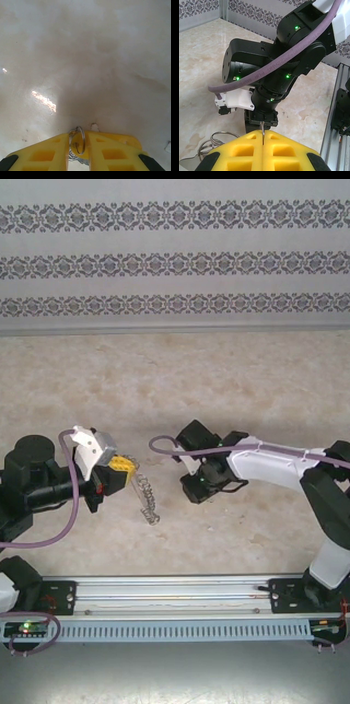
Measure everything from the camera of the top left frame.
(1) Give me the in-plane correction for aiming the gripper at the small yellow-orange key at <78, 145>. (in mm) Just the number. Positive means right and up.
Solution: (0, -5)
